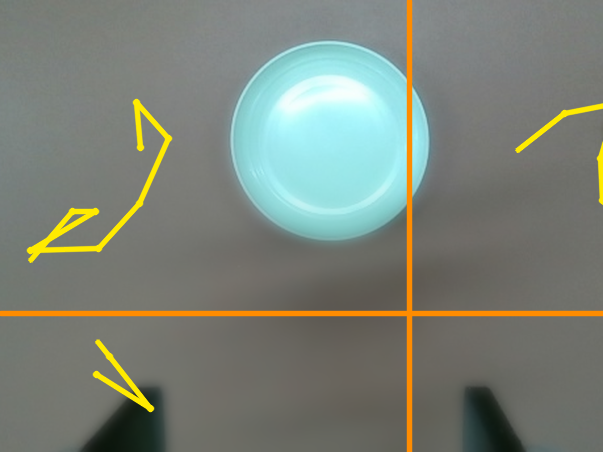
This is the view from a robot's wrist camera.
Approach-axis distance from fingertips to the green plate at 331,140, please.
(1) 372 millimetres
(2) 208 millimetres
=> (1) 372 millimetres
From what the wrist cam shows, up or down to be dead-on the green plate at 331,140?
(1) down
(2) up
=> (2) up
